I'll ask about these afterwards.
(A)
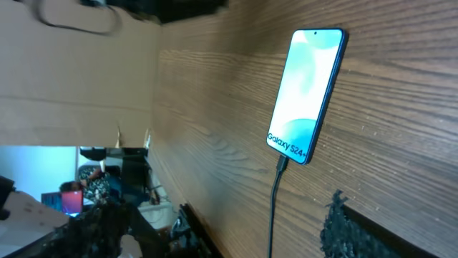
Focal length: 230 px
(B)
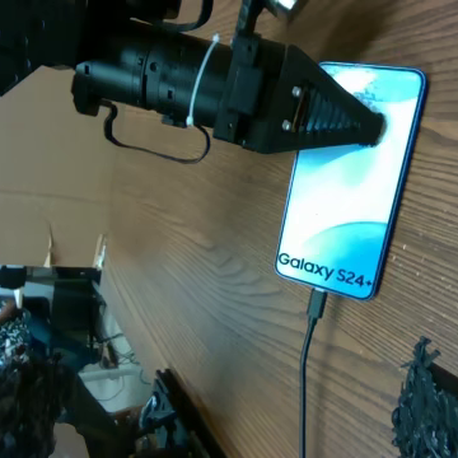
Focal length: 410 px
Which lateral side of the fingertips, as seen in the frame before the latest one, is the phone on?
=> right
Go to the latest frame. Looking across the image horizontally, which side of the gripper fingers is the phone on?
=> right
